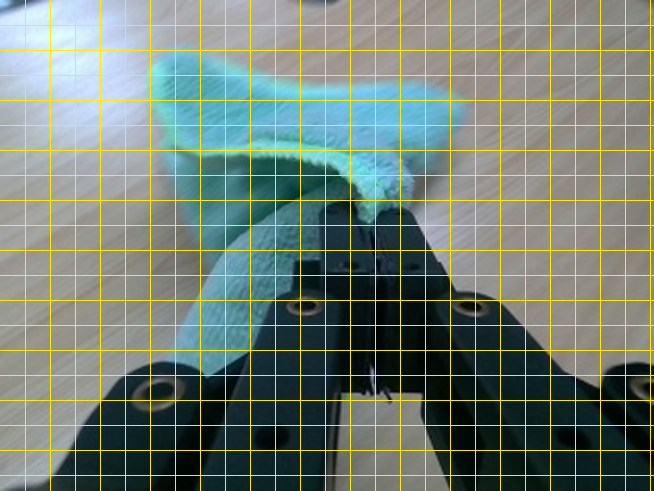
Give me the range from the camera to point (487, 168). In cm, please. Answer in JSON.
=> {"result_cm": 25.9}
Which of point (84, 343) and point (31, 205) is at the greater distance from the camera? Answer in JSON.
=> {"result": "point (31, 205)"}
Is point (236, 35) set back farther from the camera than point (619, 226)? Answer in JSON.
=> {"result": true}
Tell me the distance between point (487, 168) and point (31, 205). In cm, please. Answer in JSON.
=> {"result_cm": 24.0}
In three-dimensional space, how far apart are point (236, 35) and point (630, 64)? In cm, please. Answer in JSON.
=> {"result_cm": 29.8}
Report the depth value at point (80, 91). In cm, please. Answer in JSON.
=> {"result_cm": 25.2}
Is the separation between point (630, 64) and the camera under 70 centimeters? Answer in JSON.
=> {"result": true}
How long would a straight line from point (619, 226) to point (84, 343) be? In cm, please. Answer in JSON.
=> {"result_cm": 27.9}
